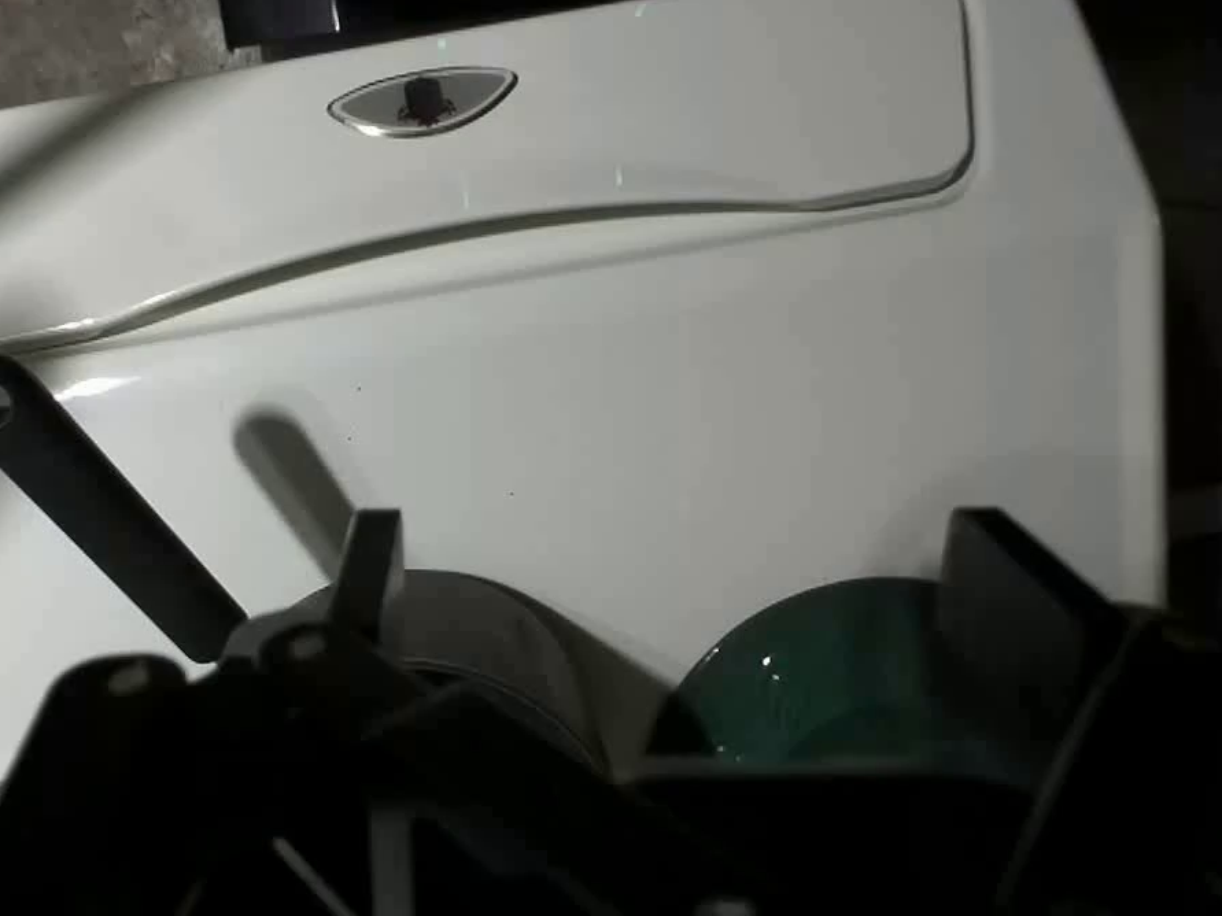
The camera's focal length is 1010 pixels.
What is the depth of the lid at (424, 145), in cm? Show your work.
Physical size: about 8.9 cm
Edge pixels: (407, 40), (439, 228)
Size in pixels = sqrt((439 - 407)^2 + (228 - 40)^2) = 191 px
Distance = focal length * physical size / size in pixels = 1010 * 8.9 / 191 = 47.1 cm
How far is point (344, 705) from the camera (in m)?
0.105
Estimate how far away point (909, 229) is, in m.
0.466
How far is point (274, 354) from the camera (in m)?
0.469
